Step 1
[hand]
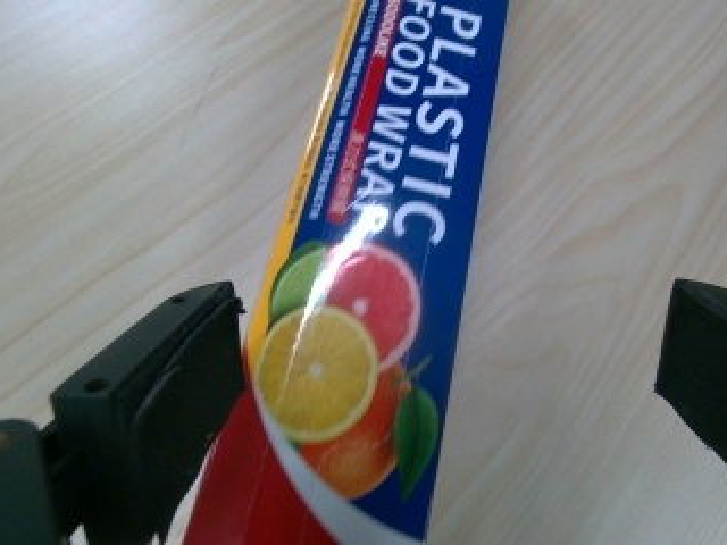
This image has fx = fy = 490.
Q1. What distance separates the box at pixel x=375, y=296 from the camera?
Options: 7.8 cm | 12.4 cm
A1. 12.4 cm

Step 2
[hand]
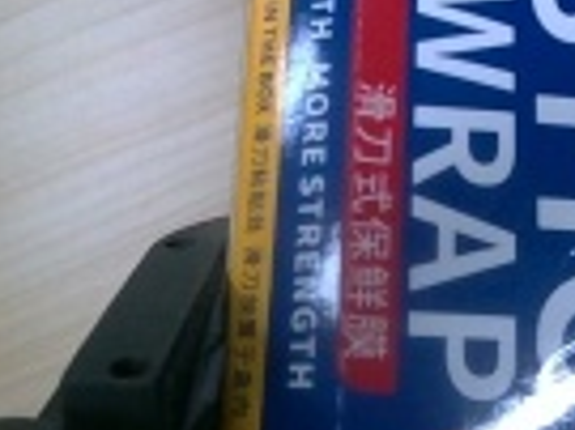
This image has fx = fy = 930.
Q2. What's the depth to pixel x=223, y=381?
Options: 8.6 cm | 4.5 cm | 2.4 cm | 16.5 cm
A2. 8.6 cm

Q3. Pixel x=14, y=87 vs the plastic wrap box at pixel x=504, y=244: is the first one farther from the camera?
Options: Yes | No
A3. Yes

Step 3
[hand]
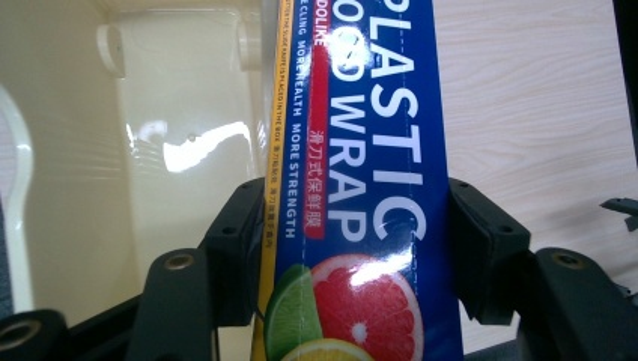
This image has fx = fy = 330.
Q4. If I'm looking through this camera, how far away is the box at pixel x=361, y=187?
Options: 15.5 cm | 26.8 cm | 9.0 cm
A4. 9.0 cm

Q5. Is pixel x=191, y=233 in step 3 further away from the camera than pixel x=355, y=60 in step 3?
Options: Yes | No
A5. Yes

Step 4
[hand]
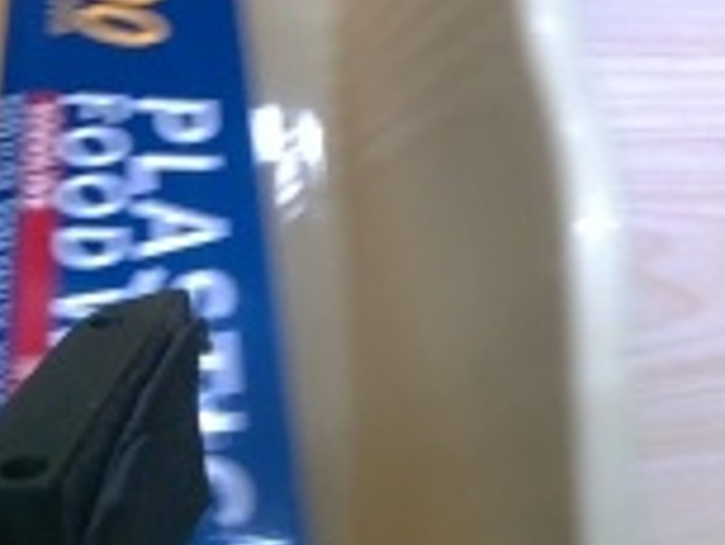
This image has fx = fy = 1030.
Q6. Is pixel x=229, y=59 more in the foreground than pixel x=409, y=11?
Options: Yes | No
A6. Yes

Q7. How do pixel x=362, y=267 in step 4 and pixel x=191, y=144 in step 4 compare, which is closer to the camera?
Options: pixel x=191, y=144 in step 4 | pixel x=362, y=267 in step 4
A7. pixel x=191, y=144 in step 4

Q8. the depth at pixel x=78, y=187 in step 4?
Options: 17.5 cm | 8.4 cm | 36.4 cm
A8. 17.5 cm

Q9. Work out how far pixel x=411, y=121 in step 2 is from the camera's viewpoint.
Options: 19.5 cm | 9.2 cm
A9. 9.2 cm

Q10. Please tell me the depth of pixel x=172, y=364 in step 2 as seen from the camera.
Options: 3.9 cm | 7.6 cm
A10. 7.6 cm

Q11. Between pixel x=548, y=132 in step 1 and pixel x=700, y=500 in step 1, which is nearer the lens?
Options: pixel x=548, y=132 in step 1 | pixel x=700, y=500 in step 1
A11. pixel x=700, y=500 in step 1

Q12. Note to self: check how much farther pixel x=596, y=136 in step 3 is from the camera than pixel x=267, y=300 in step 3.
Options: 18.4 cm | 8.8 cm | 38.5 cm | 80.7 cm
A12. 38.5 cm

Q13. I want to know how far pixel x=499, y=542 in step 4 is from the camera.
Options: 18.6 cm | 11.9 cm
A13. 18.6 cm

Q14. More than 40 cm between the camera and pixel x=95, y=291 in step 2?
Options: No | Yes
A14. No

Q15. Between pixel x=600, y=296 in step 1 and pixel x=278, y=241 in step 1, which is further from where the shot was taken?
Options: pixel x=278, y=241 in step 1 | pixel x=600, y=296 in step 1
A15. pixel x=600, y=296 in step 1

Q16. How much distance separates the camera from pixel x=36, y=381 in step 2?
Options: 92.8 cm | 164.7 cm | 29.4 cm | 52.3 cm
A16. 29.4 cm

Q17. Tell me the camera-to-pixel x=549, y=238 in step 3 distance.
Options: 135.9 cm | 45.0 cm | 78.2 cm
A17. 45.0 cm

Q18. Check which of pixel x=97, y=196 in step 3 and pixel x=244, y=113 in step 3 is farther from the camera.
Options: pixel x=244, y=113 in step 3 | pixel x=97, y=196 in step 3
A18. pixel x=244, y=113 in step 3

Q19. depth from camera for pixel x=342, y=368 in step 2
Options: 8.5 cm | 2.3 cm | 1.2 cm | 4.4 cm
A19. 8.5 cm

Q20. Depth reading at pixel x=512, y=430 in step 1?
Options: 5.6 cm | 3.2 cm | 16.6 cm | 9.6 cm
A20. 16.6 cm

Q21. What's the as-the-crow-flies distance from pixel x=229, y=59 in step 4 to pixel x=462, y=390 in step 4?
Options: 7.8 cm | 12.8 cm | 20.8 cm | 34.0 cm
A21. 7.8 cm

